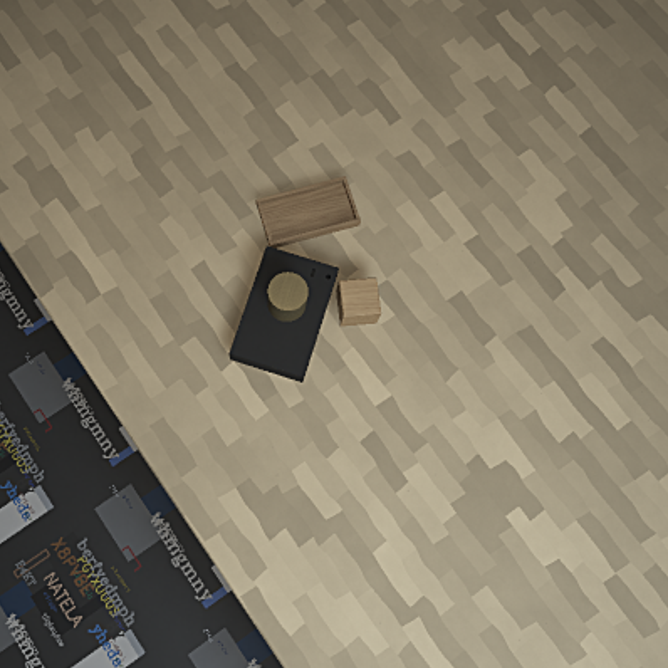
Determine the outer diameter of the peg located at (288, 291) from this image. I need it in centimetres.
5.1

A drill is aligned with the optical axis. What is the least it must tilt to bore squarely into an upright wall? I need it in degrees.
74

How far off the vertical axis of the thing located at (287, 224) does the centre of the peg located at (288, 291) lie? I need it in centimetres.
14.4

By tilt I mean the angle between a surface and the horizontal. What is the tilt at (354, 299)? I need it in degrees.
0

